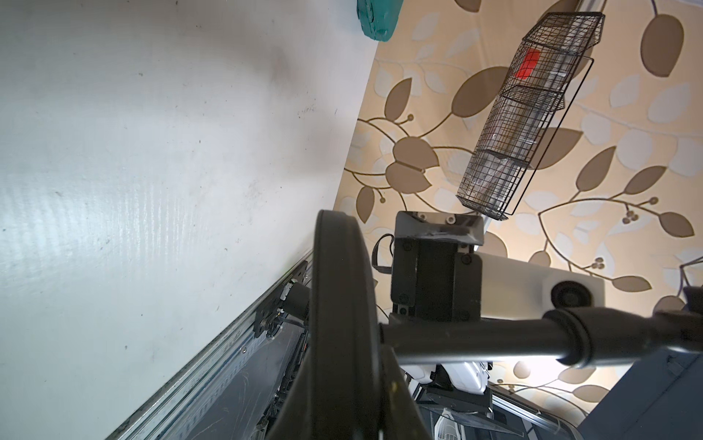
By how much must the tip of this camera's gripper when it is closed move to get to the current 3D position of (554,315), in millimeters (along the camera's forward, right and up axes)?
(35, 109, 3)

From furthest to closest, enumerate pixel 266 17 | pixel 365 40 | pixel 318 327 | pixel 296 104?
pixel 365 40 > pixel 296 104 > pixel 266 17 > pixel 318 327

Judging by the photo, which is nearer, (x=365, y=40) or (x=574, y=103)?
(x=365, y=40)

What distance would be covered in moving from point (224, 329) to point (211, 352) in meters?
0.03

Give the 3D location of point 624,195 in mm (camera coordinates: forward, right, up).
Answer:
(593, 664, 56)

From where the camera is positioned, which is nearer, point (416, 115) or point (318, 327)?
point (318, 327)

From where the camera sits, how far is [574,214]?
630 millimetres

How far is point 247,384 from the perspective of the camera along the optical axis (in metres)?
0.52

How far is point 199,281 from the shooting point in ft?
0.87

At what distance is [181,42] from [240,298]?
304mm

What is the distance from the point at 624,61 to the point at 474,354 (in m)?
0.79

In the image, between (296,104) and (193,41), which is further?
(296,104)

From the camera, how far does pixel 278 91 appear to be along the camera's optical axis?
11.12 inches

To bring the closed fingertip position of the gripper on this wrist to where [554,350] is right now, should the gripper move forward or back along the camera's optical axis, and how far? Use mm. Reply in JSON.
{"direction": "forward", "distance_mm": 27}

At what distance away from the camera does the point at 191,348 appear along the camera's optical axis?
0.29m

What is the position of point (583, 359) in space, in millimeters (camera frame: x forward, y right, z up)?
(119, 114, -64)

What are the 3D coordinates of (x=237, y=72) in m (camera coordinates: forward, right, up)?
(0.218, -0.100, 0.122)

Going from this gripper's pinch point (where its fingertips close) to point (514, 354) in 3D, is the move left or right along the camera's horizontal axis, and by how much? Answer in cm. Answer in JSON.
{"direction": "right", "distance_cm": 8.2}

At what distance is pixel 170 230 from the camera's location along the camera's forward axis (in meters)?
0.21

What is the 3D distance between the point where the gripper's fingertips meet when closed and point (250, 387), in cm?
57.9

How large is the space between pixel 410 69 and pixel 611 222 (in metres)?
0.63

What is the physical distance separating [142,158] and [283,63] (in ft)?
0.58

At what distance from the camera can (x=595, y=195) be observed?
1.998 feet

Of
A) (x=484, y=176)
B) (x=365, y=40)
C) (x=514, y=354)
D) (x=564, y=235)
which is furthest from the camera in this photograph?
(x=564, y=235)

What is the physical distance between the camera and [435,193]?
71.0 cm

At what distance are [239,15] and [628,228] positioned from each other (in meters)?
0.90

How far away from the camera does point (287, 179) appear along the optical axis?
381mm
